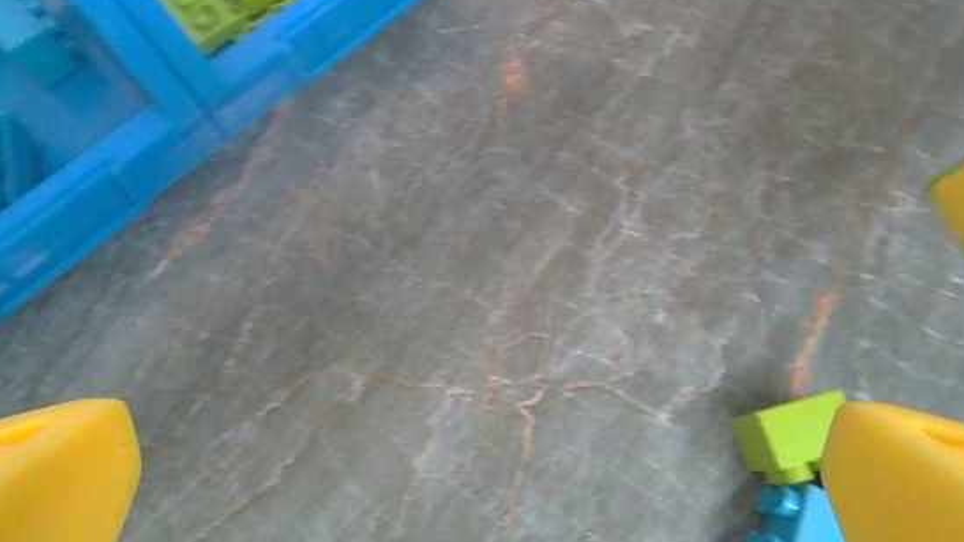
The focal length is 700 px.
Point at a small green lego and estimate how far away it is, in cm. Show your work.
Position in the image: (788, 436)
Edges: (787, 403), (806, 482)
Apparent size = sqrt((806 - 787)^2 + (482 - 403)^2) = 81 px
Physical size ≈ 2.6 cm
Depth = focal length * physical size / apparent size = 700 * 2.6 / 81 = 22.5 cm
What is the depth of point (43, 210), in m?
0.251
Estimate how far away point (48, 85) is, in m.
0.333
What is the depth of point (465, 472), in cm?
26.2
